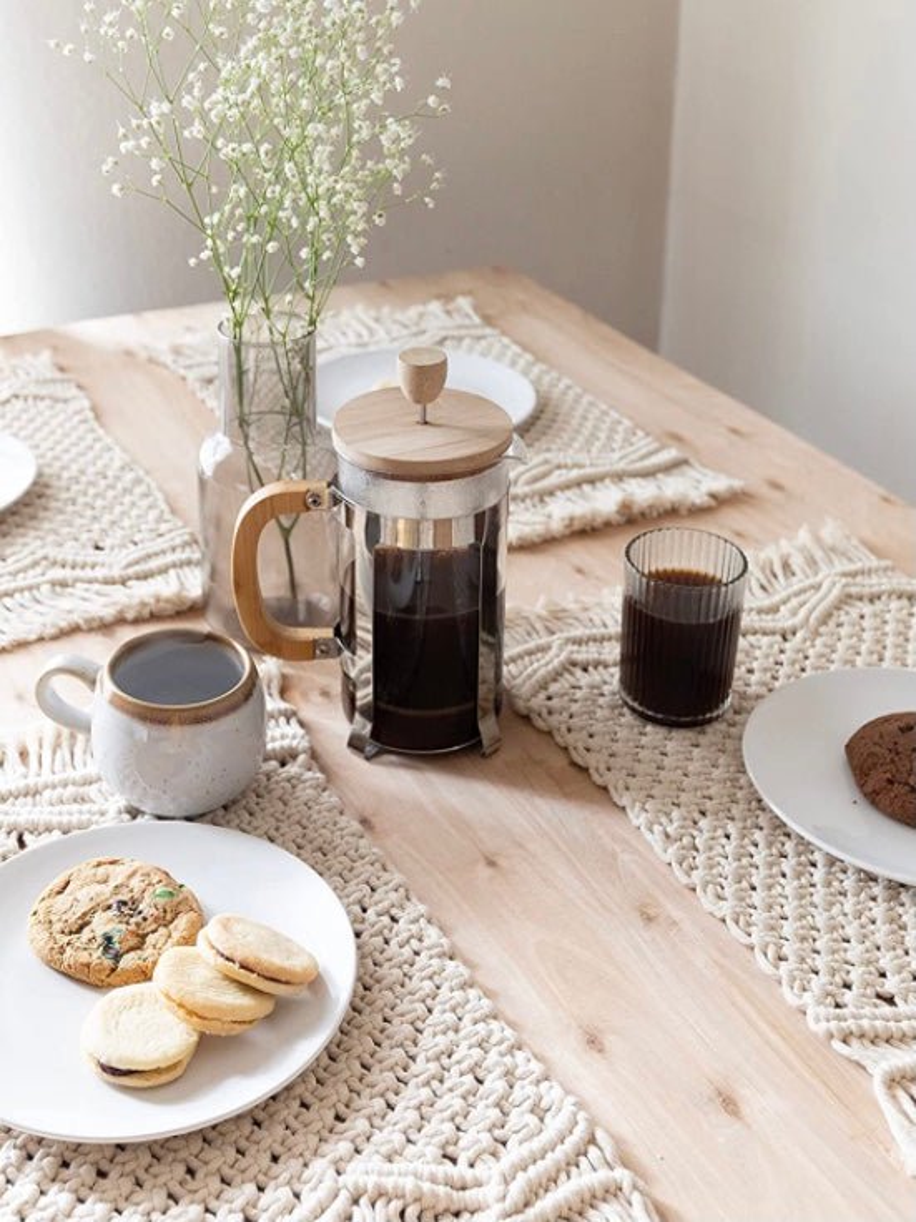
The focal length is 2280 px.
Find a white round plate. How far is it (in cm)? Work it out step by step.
Location: (386, 374)
Opposite edges: (318, 376), (532, 386)
Size in the image = √((532 − 318)² + (386 − 376)²) = 214 px
Actual size ≈ 16.6 cm
Distance = focal length × actual size ÷ size in the image = 2280 × 16.6 ÷ 214 = 176.9 cm
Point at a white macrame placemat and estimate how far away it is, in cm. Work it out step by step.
Location: (556, 438)
Opposite edges: (152, 348), (715, 502)
Size in the image = √((715 − 152)² + (502 − 348)²) = 584 px
Actual size ≈ 42.6 cm
Distance = focal length × actual size ÷ size in the image = 2280 × 42.6 ÷ 584 = 166.3 cm
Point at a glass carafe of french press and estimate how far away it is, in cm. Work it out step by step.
Location: (406, 561)
Opposite edges: (399, 750), (413, 348)
Size in the image = √((413 − 399)² + (750 − 348)²) = 402 px
Actual size ≈ 22.4 cm
Distance = focal length × actual size ÷ size in the image = 2280 × 22.4 ÷ 402 = 127.0 cm
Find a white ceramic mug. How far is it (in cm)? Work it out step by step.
Location: (168, 719)
Opposite edges: (40, 675), (263, 752)
Size in the image = √((263 − 40)² + (752 − 675)²) = 236 px
Actual size ≈ 12.7 cm
Distance = focal length × actual size ÷ size in the image = 2280 × 12.7 ÷ 236 = 122.7 cm
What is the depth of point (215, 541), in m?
1.401
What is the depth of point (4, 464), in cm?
161.6
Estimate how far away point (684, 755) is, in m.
1.310
